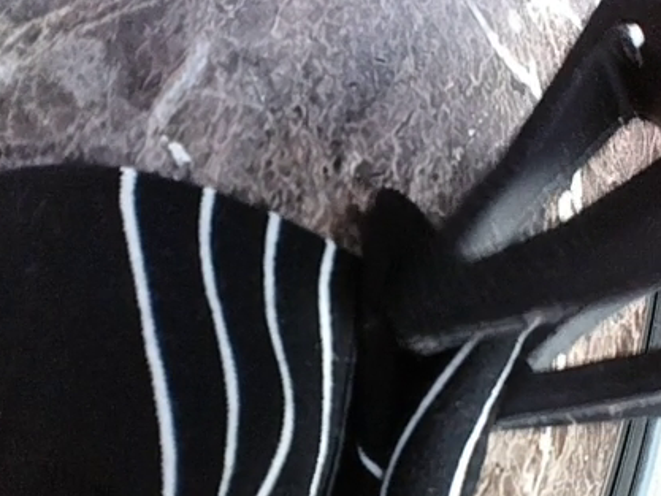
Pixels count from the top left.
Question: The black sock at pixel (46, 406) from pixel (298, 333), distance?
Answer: About 40 millimeters.

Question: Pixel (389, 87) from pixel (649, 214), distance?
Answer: About 63 millimeters.

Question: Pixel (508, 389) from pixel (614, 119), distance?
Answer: About 54 millimeters.

